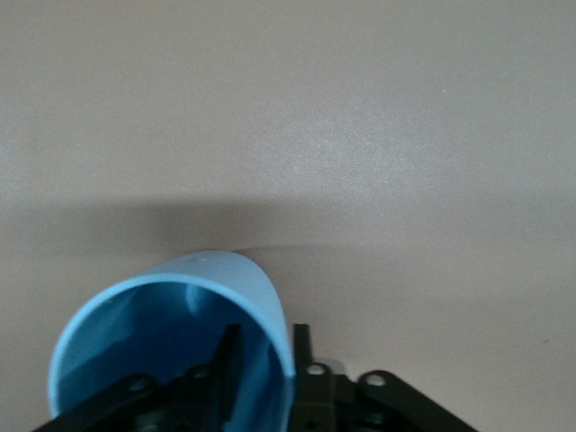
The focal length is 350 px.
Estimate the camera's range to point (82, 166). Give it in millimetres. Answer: approx. 198 millimetres
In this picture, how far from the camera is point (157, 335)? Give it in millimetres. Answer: approx. 176 millimetres
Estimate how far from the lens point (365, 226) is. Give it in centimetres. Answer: approx. 20.3 centimetres
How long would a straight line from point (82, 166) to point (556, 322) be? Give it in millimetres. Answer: approx. 297 millimetres
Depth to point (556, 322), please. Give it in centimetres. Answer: approx. 21.0 centimetres
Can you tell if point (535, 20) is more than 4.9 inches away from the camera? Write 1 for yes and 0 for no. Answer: 1
